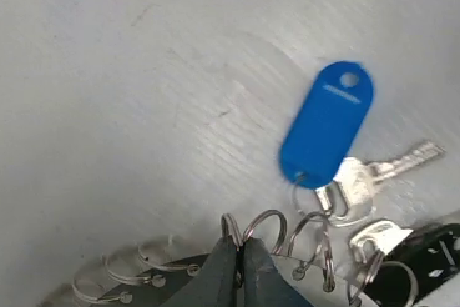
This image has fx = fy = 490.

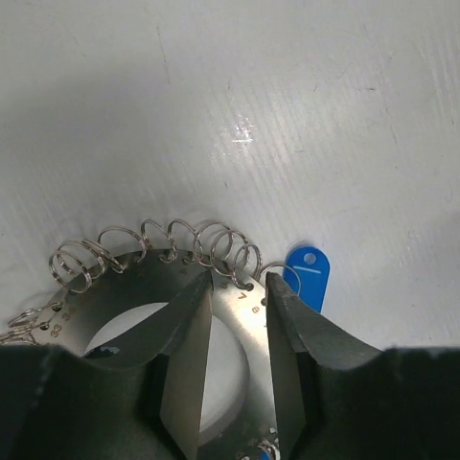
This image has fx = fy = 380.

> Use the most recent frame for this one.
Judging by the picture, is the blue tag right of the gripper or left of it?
right
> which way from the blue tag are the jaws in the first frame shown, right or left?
left
